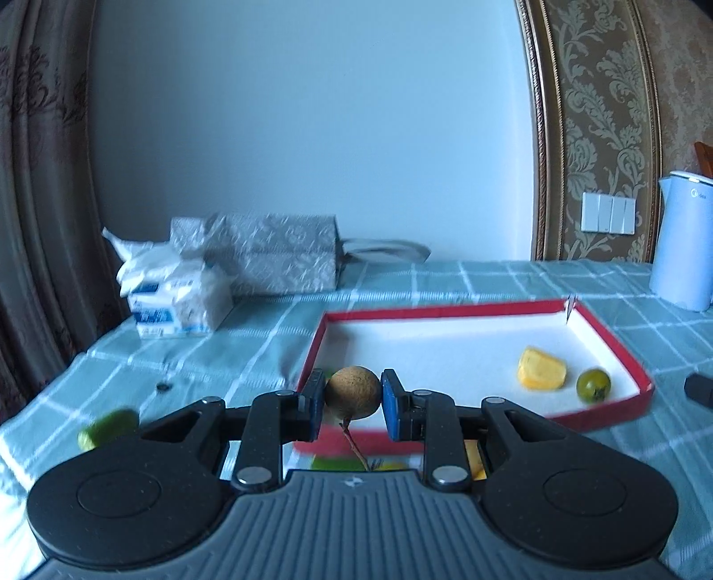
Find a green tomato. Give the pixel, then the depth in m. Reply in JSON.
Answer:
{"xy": [593, 386], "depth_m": 0.226}

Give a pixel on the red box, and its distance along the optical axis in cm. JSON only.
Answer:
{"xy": [616, 347], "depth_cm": 26.2}

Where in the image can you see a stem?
[351, 442]

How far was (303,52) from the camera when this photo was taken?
639 millimetres

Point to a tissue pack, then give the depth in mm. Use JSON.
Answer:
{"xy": [174, 299], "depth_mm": 399}

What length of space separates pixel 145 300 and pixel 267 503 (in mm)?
445

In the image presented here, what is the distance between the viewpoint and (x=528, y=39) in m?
0.478

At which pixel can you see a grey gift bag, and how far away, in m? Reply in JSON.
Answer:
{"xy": [276, 254], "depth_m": 0.517}

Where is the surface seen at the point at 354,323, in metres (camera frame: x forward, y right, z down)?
(0.393, 0.001, 0.030)

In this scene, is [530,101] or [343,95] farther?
[343,95]

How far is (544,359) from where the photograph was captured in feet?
0.897

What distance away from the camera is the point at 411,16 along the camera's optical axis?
0.568 m

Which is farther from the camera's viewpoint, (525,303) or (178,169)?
(178,169)

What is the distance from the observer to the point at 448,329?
380mm

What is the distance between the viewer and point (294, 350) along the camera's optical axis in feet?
1.235

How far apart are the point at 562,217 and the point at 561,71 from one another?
34.7 cm

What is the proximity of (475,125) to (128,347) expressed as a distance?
2.655 feet

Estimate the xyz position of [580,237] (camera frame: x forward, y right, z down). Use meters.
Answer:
(0.640, 0.532, -0.140)

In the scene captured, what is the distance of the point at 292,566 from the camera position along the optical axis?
37 mm

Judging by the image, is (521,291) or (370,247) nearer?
(521,291)

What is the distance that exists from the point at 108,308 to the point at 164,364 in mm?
783

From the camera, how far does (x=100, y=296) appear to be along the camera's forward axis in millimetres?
841
